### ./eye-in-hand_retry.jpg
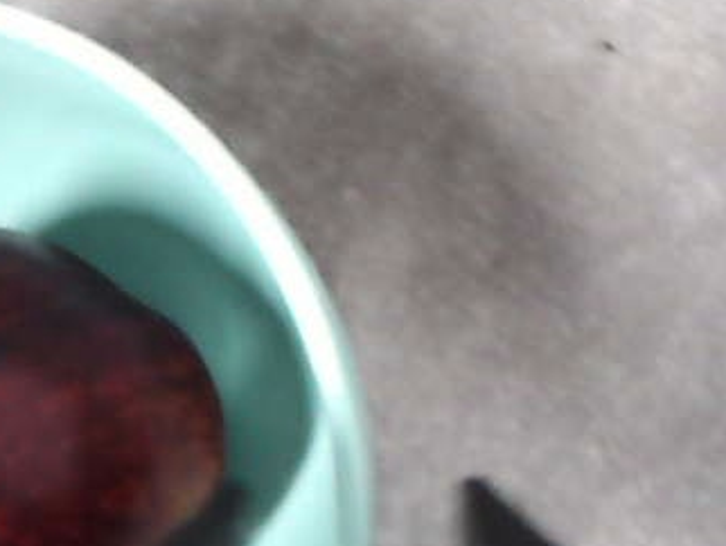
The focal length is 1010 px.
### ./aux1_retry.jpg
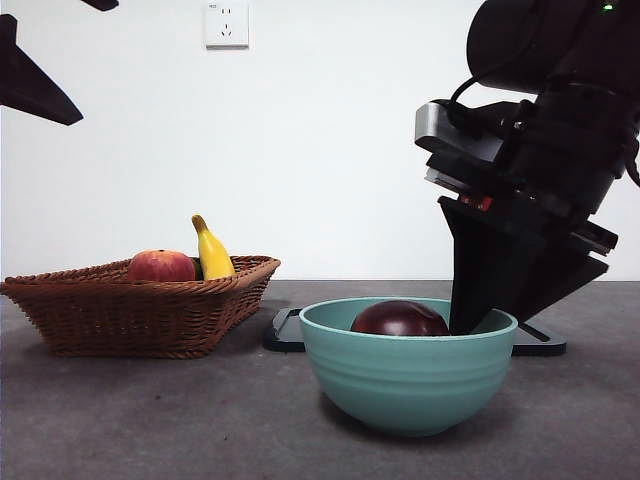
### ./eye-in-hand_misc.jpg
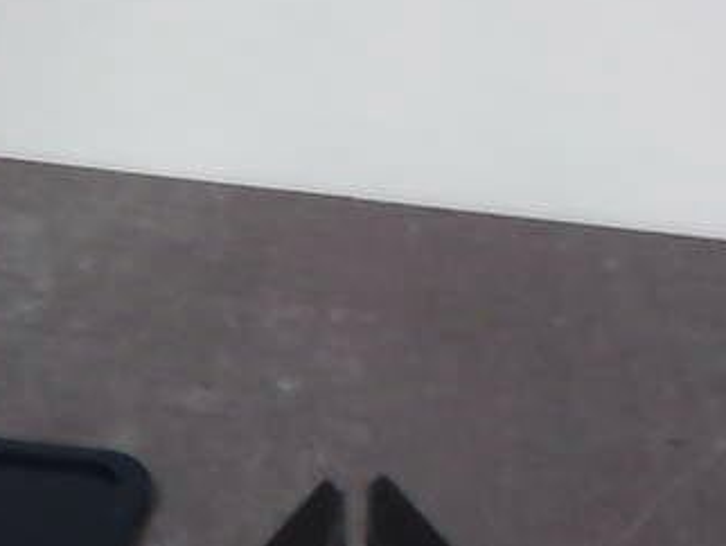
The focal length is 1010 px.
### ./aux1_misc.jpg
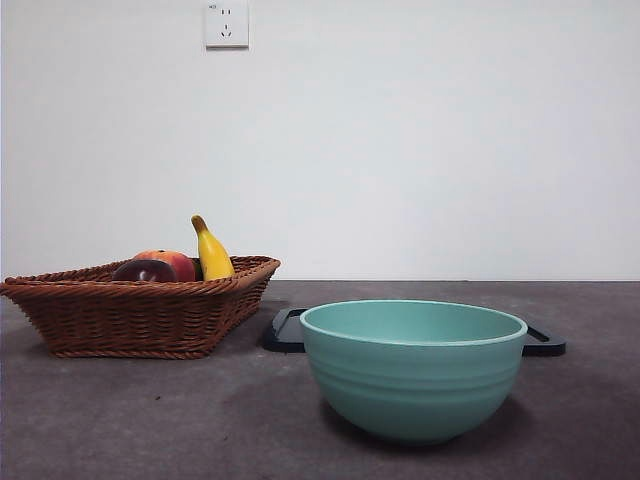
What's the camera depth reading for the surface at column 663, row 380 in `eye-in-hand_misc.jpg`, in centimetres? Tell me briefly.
I'd estimate 54.0 cm.
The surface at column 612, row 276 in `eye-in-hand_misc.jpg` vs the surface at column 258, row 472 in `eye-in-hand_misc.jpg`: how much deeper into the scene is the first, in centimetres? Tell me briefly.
That's about 23.2 cm.
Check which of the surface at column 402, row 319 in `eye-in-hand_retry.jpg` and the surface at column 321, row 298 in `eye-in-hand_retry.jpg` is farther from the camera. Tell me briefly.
Looks like the surface at column 402, row 319 in `eye-in-hand_retry.jpg`.
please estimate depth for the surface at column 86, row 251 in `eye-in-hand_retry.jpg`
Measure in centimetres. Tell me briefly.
About 15.8 cm.
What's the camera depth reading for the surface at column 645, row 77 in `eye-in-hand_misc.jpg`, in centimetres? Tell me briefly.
About 69.0 cm.
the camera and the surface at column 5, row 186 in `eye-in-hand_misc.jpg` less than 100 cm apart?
Yes
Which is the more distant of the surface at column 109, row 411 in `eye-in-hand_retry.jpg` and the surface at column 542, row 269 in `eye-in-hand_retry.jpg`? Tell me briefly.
The surface at column 542, row 269 in `eye-in-hand_retry.jpg`, I'd say.
